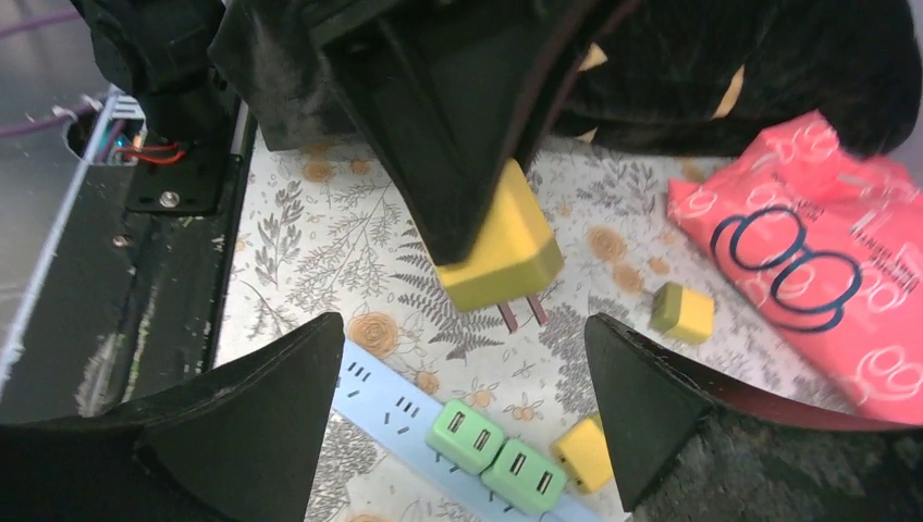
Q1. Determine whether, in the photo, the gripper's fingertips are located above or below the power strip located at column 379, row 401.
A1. Above

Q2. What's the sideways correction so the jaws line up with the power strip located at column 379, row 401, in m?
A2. Left by 0.06 m

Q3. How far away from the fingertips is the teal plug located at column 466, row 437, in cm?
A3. Around 15 cm

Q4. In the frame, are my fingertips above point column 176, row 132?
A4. No

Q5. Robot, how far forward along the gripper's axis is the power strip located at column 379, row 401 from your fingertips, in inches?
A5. Around 2 in

